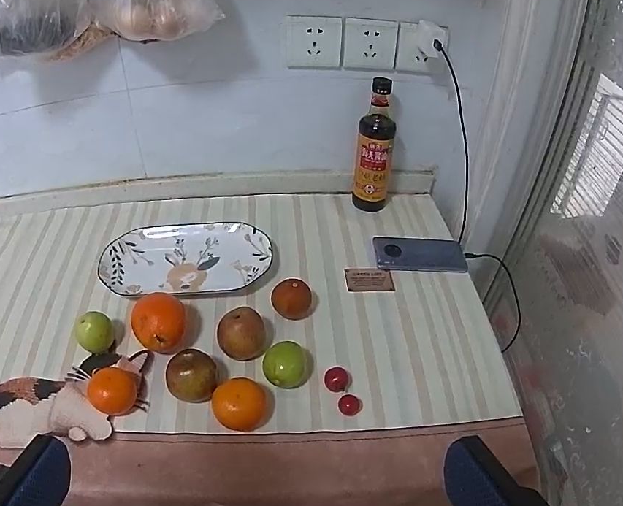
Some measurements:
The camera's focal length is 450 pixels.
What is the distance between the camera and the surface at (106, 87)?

Roughly 0.671 m.

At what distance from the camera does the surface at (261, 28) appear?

Roughly 0.645 m.

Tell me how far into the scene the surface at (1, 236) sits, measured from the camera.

Roughly 0.747 m.

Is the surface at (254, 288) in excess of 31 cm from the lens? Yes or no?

Yes.

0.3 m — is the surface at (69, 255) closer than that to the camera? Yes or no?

No.

